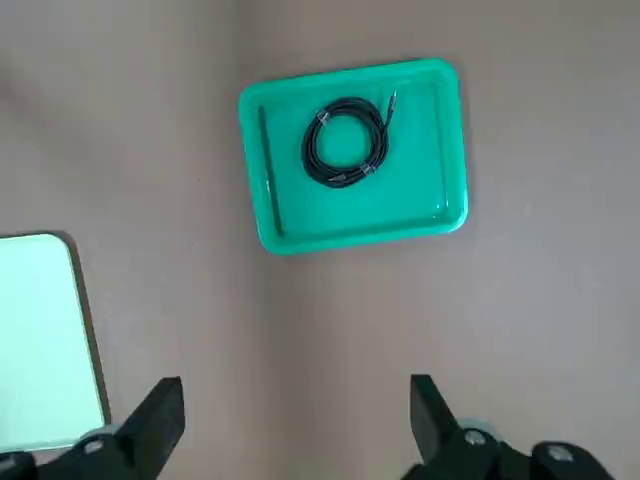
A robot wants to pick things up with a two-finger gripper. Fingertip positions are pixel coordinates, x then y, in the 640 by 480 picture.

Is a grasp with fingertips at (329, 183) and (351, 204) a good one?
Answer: No

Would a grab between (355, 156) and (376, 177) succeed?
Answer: Yes

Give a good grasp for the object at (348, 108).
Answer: [[358, 153], [384, 169]]

